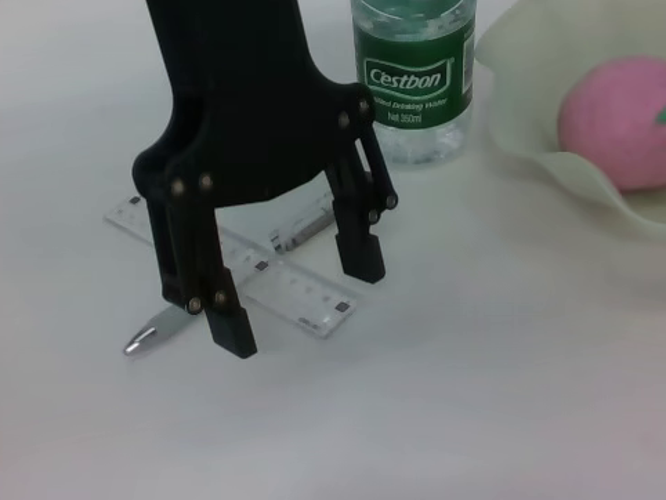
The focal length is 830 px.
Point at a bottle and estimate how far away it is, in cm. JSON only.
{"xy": [412, 6], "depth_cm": 37.7}
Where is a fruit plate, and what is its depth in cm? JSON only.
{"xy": [545, 102], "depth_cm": 43.0}
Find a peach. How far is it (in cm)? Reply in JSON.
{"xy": [632, 127], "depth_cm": 37.5}
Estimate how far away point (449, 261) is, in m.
0.39
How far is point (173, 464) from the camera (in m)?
0.33
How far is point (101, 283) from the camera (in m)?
0.41
